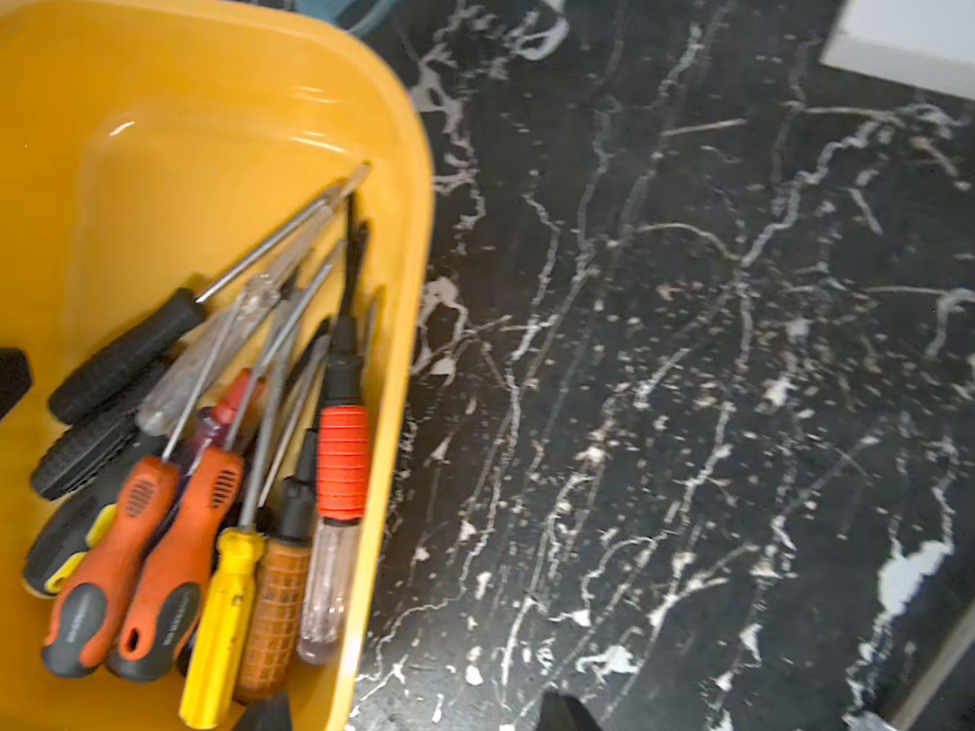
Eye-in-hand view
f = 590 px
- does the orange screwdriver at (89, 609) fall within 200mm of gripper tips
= yes
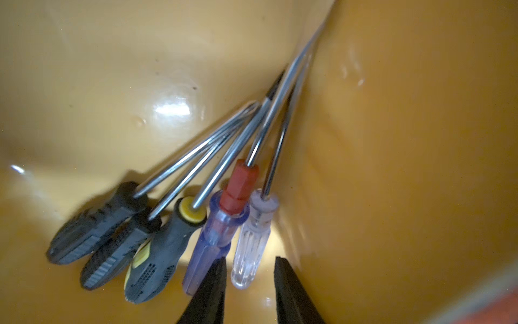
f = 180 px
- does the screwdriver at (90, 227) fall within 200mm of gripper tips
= yes
